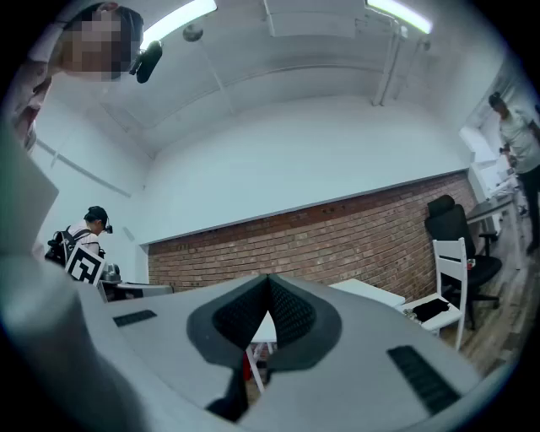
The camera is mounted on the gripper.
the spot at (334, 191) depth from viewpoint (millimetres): 996
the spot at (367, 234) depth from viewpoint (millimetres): 957
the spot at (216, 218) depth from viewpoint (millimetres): 1120
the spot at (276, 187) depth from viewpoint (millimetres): 1106
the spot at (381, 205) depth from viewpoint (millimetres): 1002
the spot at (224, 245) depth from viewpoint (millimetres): 1174
